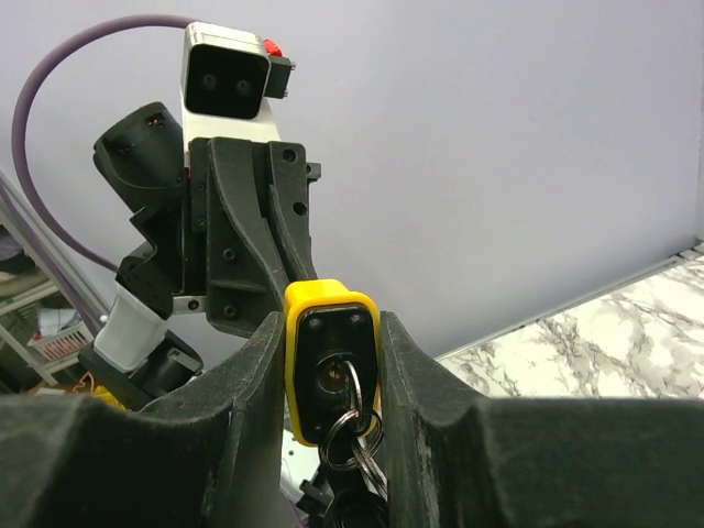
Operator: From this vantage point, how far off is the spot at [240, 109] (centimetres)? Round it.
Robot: 24 cm
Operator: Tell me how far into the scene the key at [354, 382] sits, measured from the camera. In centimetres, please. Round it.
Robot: 12 cm
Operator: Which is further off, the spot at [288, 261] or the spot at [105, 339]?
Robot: the spot at [105, 339]
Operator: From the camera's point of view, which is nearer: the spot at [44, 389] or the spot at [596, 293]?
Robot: the spot at [596, 293]
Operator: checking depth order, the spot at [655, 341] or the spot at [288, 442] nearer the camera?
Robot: the spot at [288, 442]
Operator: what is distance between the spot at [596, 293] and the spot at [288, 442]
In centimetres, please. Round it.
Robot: 63 cm
